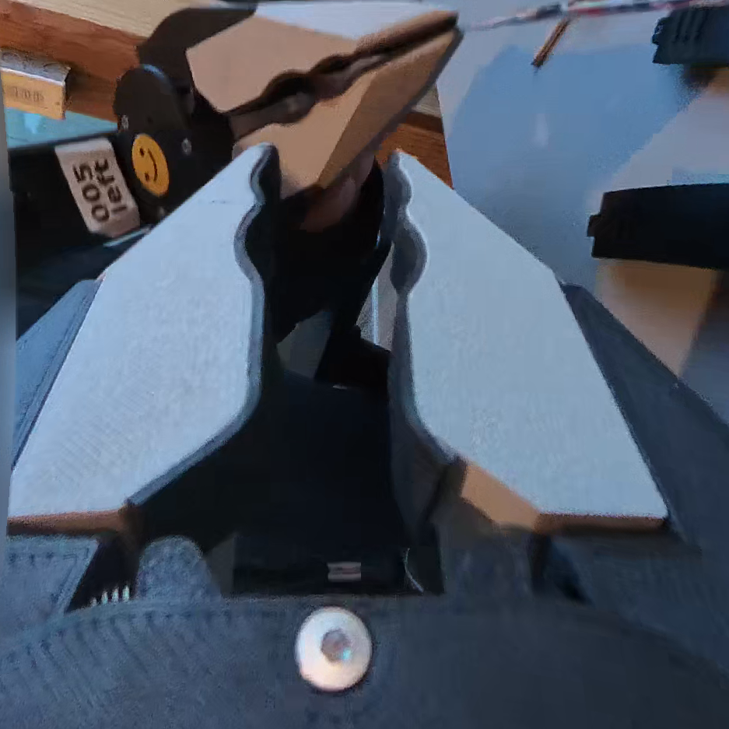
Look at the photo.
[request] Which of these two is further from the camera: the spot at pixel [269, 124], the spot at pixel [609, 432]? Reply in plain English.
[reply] That would be the spot at pixel [269, 124].
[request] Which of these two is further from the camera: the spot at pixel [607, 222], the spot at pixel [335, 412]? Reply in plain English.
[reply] That would be the spot at pixel [335, 412].
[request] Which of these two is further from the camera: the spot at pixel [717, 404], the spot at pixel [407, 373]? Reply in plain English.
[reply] That would be the spot at pixel [717, 404].
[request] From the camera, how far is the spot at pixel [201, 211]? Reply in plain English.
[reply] Approximately 106 millimetres.
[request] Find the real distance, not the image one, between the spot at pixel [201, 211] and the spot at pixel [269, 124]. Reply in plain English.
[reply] Roughly 96 millimetres in a straight line.
